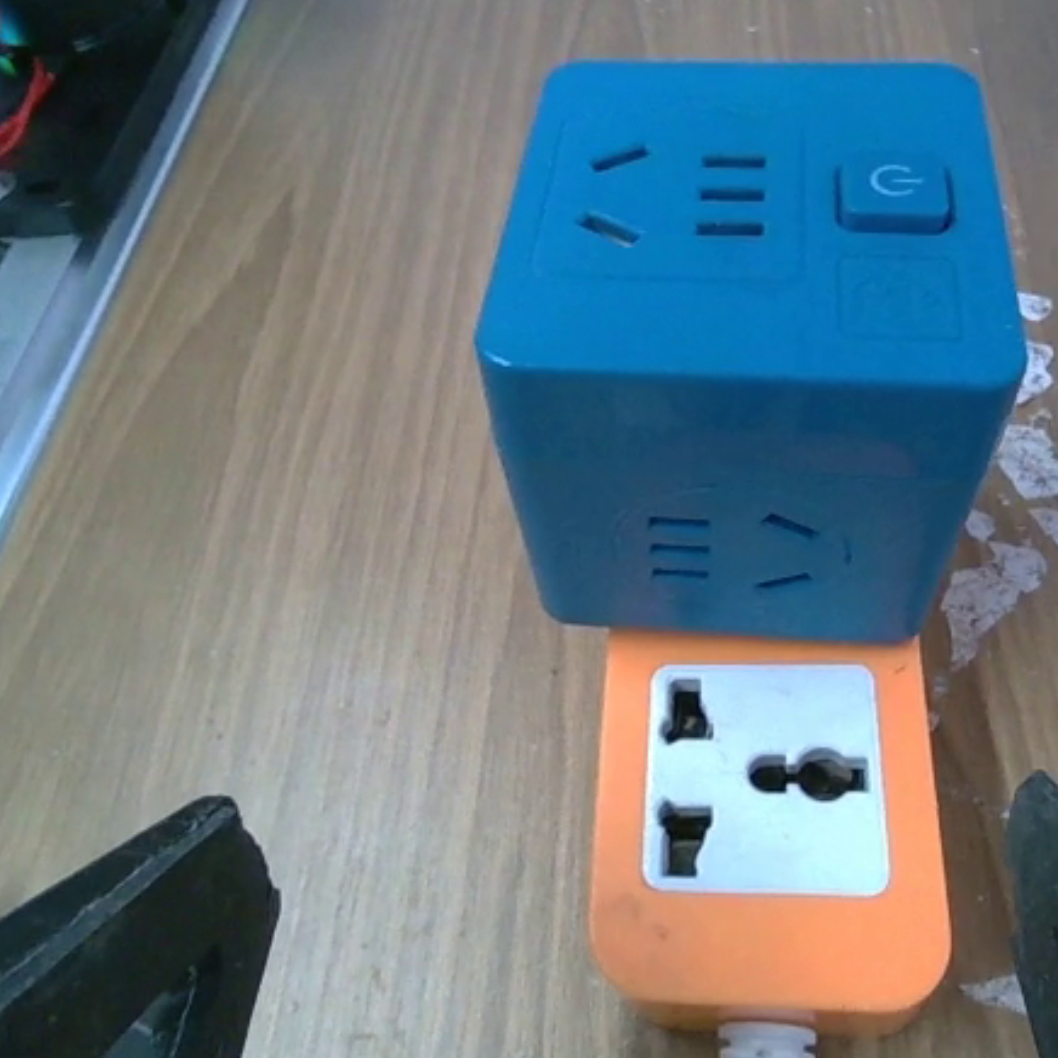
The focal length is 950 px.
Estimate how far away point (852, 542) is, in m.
0.121
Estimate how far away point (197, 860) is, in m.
0.081
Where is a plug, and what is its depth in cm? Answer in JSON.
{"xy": [765, 865], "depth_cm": 13.0}
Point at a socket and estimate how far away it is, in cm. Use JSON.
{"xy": [765, 804], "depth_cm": 13.5}
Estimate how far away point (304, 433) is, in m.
0.224
